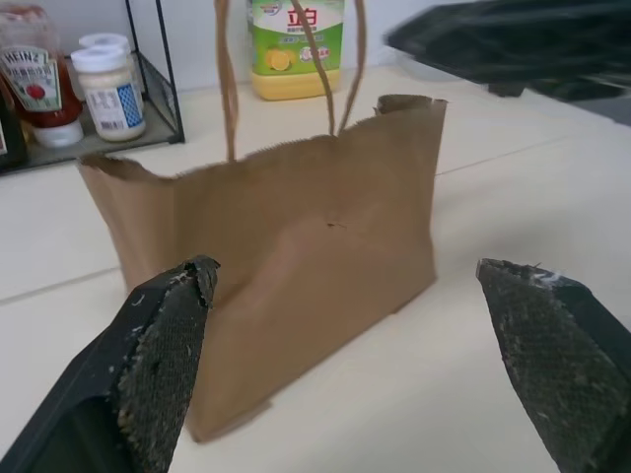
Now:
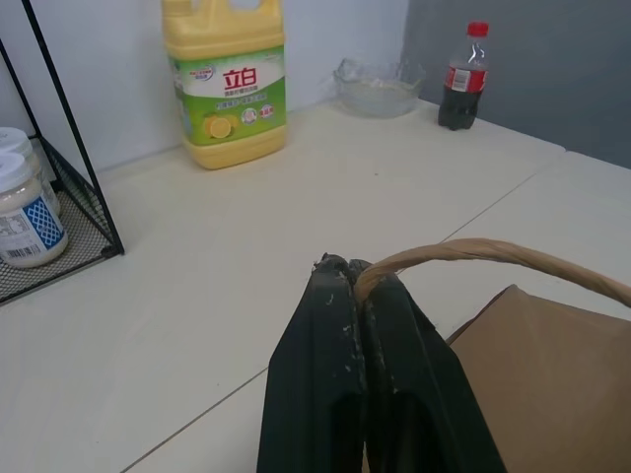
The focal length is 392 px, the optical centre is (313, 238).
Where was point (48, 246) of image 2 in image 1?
[130, 125]
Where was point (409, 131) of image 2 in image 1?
[457, 93]
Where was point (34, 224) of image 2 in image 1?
[122, 103]
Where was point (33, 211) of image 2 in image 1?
[123, 93]
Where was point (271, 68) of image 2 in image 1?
[331, 12]
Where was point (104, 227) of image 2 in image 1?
[172, 120]
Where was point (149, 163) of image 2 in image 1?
[219, 91]
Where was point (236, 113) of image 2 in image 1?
[294, 49]
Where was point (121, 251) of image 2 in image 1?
[182, 140]
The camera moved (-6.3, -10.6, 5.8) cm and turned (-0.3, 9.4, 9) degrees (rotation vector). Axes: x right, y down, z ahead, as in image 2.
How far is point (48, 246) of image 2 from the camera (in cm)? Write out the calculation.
Match in image 1: (130, 125)
Lens distortion: small
Corrected for the turn = (130, 125) rotated by (0.3, -9.4, -9) degrees = (26, 150)
Disparity in y = 150 - 246 = -96 px
Pixels from centre = 150 - 238 = -88 px
Depth = (focal length * move down - pixels from centre * move ahead) / disparity = (392 * (-10.6) - (-88) * 5.8) / (-96) = (-4155.2 - (-510.4)) / (-96) = -3644.8 / (-96) = 38.0 cm
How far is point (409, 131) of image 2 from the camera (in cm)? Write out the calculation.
Match in image 1: (457, 93)
Lens distortion: small
Corrected for the turn = (457, 93) rotated by (0.3, -9.4, -9) degrees = (365, 81)
Disparity in y = 81 - 131 = -50 px
Pixels from centre = 81 - 238 = -157 px
Depth = (focal length * move down - pixels from centre * move ahead) / disparity = (392 * (-10.6) - (-157) * 5.8) / (-50) = (-4155.2 - (-910.6)) / (-50) = -3244.6 / (-50) = 64.9 cm
